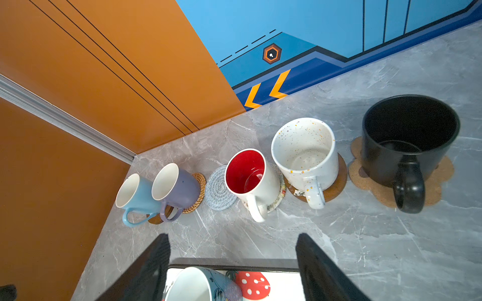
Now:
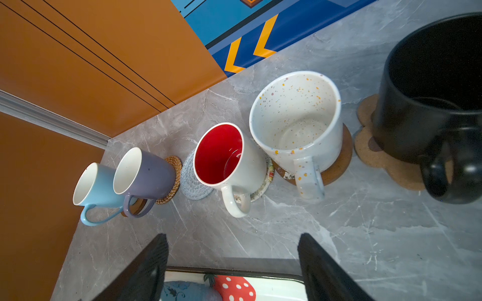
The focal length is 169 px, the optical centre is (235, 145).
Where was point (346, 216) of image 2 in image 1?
[343, 225]
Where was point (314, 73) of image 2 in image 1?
[317, 120]
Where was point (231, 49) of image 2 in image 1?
[252, 90]
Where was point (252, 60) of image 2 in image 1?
[268, 99]
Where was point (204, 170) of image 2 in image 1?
[233, 183]
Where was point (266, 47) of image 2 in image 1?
[279, 90]
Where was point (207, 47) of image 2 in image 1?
[233, 88]
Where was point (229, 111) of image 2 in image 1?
[248, 139]
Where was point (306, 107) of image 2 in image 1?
[312, 142]
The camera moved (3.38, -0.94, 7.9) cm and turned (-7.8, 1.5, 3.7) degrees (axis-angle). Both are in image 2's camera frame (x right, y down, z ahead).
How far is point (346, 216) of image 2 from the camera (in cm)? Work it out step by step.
In image 1: (343, 225)
Lens distortion: small, but non-square pixels can throw off triangulation
Depth ≈ 19.9 cm
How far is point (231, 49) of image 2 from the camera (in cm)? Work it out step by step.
In image 1: (252, 90)
Lens distortion: small, but non-square pixels can throw off triangulation
Depth ≈ 39.4 cm
